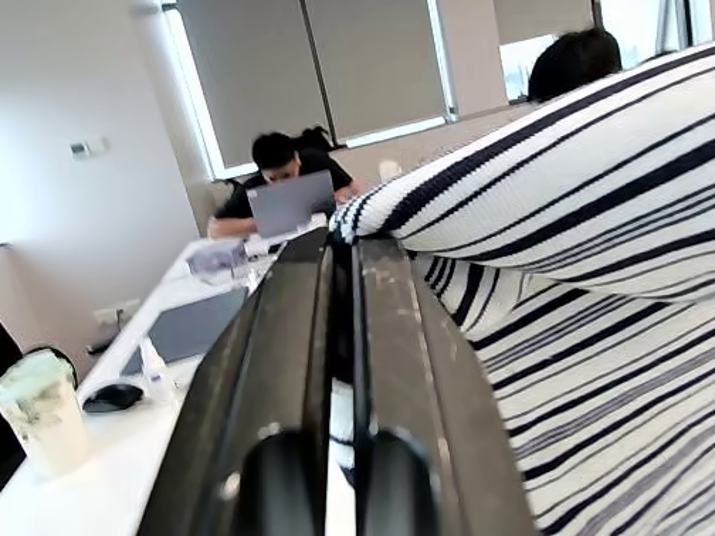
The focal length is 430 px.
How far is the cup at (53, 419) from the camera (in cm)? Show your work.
Real span ~ 17.6 cm
Endpoints: (17, 361), (80, 462)
Apparent span = sqrt((80 - 17)**2 + (462 - 361)**2) = 119 px
Depth = focal length * real span / apparent span = 430 * 17.6 / 119 = 63.6 cm
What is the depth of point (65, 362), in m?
0.64
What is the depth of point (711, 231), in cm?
10.6
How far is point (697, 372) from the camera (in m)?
0.13
